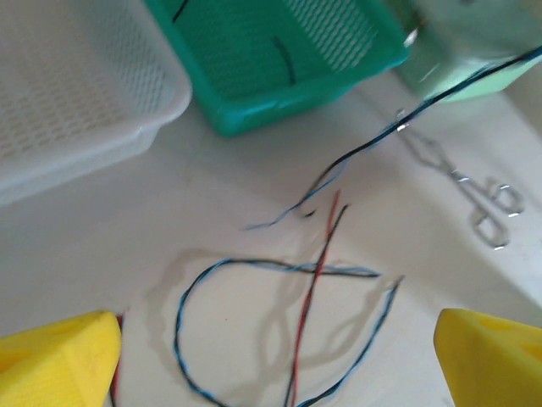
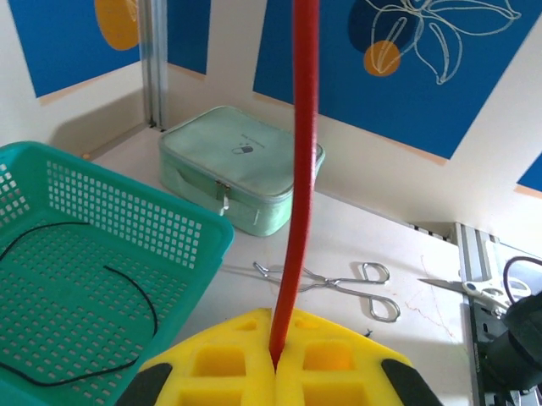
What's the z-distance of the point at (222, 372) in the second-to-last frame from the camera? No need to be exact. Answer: Close to 31 centimetres.
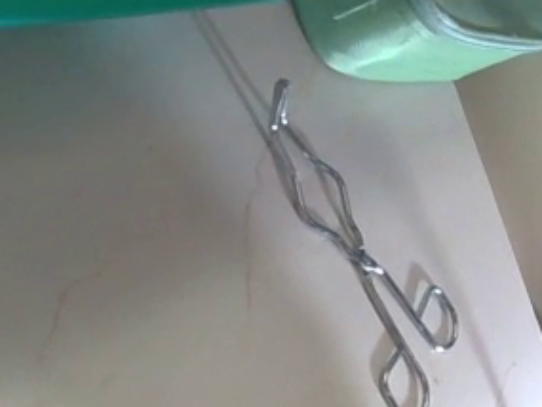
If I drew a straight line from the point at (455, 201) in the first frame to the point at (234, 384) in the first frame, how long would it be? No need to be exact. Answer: ~36 centimetres
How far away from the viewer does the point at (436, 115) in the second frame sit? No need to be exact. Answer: I'd say 60 centimetres.
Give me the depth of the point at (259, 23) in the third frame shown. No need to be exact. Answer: That's 46 centimetres.
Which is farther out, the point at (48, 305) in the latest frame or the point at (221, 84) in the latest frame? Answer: That would be the point at (221, 84) in the latest frame.
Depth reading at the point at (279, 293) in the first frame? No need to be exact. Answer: 35 centimetres or so.
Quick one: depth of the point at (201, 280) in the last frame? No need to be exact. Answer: That's 37 centimetres.
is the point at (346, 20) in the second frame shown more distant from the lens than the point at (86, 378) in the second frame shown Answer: yes
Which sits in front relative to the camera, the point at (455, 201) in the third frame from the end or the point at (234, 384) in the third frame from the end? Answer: Going with the point at (234, 384) in the third frame from the end.
